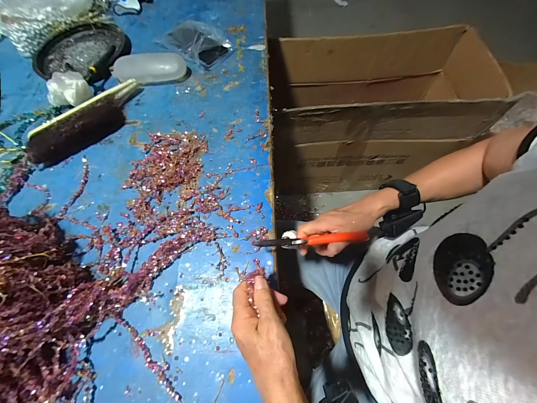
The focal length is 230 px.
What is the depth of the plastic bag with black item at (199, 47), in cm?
55.4
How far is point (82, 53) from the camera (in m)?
0.557
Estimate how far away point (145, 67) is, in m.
0.488
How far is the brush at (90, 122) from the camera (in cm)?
46.1
